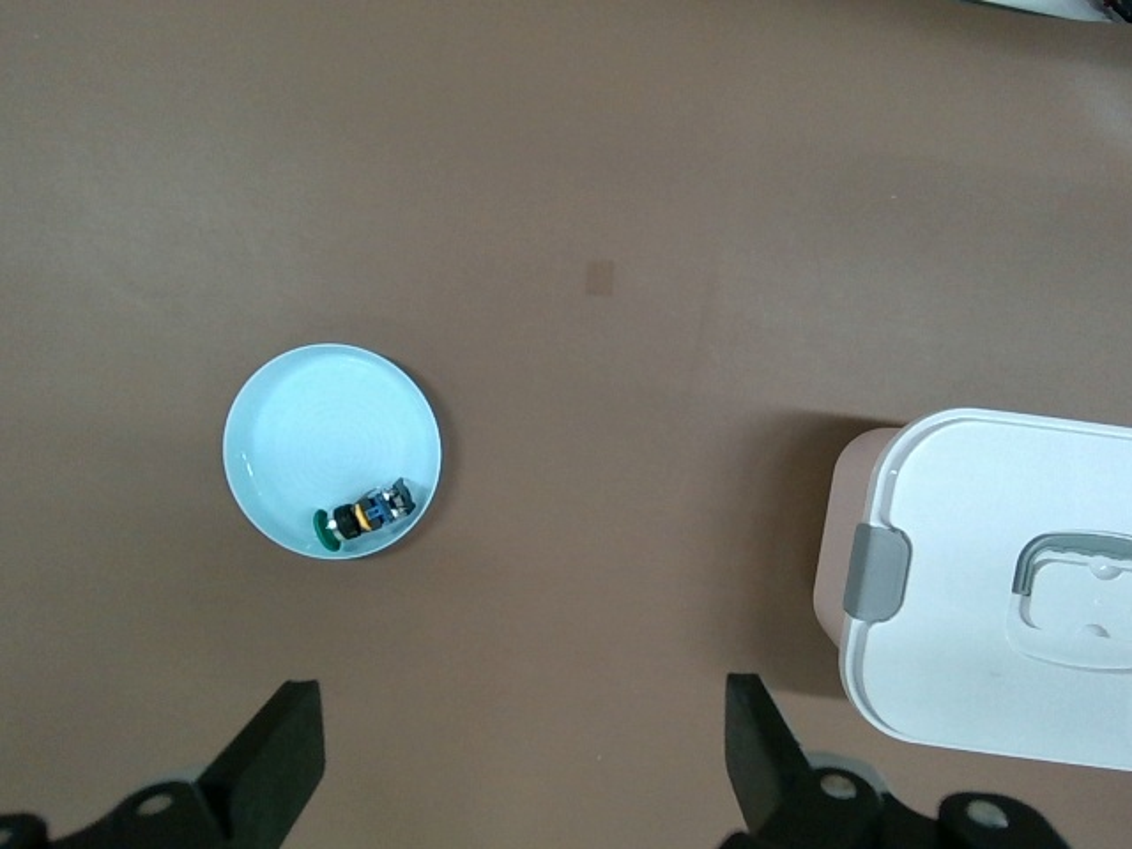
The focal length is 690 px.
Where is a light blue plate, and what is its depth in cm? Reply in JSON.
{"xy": [328, 423], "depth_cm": 59.5}
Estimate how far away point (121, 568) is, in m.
0.60
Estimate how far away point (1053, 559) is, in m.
0.46
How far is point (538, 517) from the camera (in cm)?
60.7
